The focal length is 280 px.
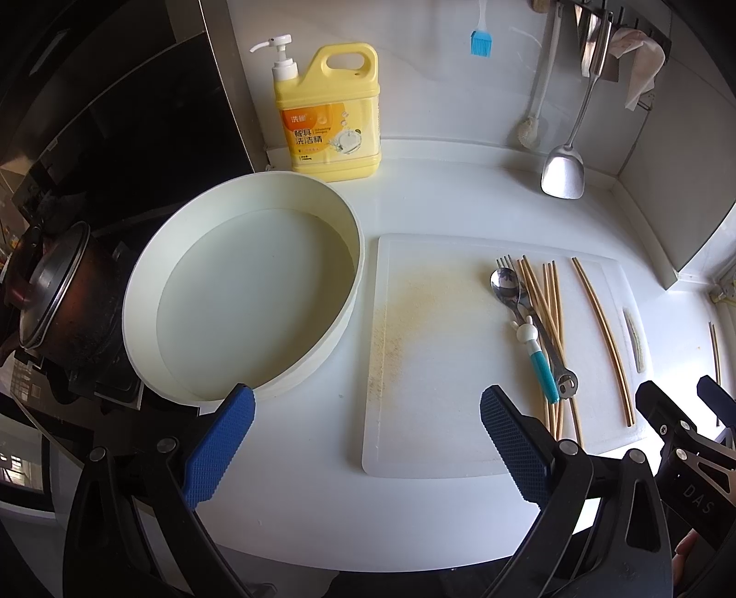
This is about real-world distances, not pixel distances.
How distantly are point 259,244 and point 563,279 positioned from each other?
387 mm

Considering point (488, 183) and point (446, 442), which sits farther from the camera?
point (488, 183)

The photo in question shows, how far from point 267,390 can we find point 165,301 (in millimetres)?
220

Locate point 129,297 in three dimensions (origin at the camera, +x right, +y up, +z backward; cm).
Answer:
(-27.8, 1.2, -24.0)

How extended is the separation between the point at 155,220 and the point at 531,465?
62.9 centimetres

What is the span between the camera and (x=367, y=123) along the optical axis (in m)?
0.32

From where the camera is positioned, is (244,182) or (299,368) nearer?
(299,368)

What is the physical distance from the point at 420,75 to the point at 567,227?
32.8 cm

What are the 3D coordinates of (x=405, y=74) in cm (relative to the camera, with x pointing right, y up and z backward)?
(5.5, 34.7, -31.1)

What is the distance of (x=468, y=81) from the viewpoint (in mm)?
309

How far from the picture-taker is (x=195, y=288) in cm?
30.1

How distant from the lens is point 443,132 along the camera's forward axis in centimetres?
39.9

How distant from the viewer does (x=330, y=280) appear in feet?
0.97

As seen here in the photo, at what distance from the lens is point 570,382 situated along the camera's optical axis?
224 mm

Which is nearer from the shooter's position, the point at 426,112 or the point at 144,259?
the point at 144,259

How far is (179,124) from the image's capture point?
28.2cm

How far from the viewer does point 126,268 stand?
0.993 ft

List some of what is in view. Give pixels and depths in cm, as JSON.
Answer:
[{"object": "round white basin", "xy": [239, 295], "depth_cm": 29.3}, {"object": "yellow detergent bottle", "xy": [330, 110], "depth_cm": 29.7}]
